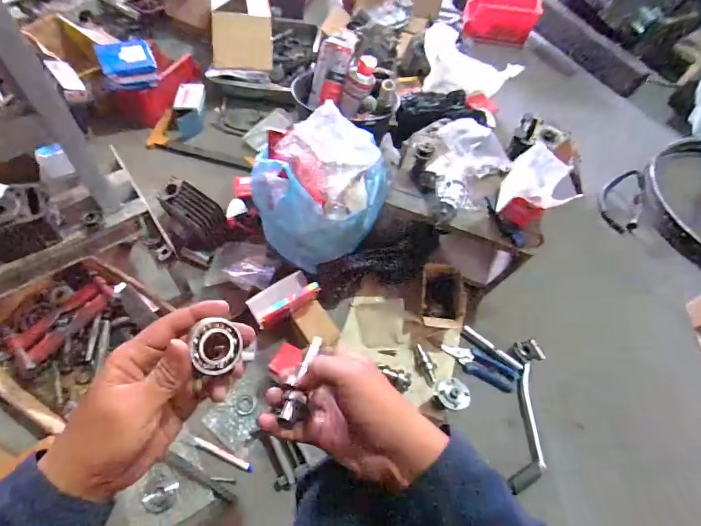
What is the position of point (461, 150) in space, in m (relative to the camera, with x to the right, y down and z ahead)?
(0.219, -0.227, 0.833)

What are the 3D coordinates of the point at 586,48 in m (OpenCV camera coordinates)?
(0.806, -0.739, 1.469)

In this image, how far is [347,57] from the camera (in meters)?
0.896

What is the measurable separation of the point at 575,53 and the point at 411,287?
4.083ft

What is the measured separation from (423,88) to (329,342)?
80.4cm

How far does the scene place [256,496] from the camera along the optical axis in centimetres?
66.4

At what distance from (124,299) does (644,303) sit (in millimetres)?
1433

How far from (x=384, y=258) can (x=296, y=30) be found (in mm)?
964

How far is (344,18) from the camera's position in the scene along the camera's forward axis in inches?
58.02

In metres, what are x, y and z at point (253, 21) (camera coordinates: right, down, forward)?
(-0.278, -0.687, 1.114)

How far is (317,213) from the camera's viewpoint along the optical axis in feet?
2.030

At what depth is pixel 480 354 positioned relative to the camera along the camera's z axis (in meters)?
0.846

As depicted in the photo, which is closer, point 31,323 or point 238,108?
point 31,323

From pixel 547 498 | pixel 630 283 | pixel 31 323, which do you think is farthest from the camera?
pixel 630 283

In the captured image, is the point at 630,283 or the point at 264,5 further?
the point at 630,283

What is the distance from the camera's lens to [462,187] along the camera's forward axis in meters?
0.741

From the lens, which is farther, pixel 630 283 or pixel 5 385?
pixel 630 283

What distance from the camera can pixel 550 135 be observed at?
1075 millimetres

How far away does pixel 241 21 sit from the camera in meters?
1.114

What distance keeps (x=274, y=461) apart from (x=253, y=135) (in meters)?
0.810

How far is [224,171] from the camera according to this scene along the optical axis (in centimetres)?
114.7

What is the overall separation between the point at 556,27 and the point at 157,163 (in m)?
1.464

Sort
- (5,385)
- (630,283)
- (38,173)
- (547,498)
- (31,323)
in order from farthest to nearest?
(630,283)
(547,498)
(38,173)
(31,323)
(5,385)
